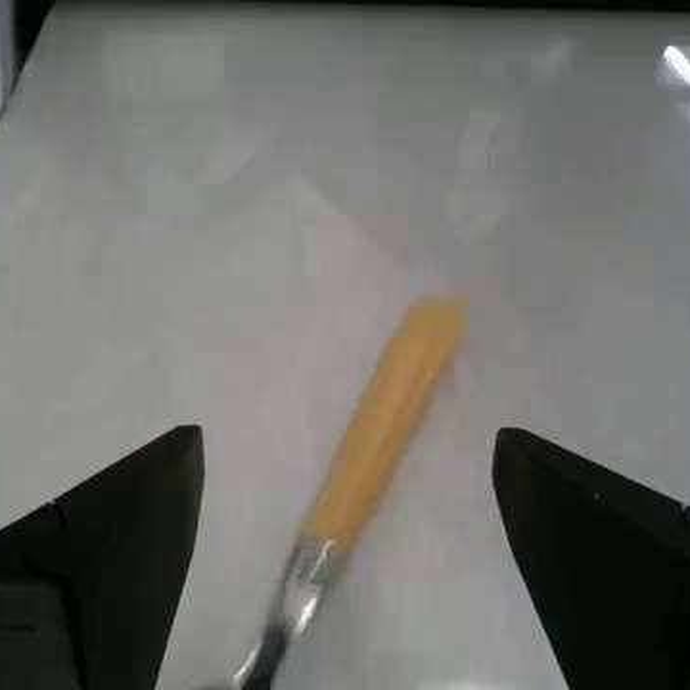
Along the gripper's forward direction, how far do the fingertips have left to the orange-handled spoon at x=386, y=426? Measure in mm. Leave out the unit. 63
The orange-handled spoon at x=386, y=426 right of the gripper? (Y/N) Y
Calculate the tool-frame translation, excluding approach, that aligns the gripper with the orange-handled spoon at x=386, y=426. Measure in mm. right by 16; down by 28
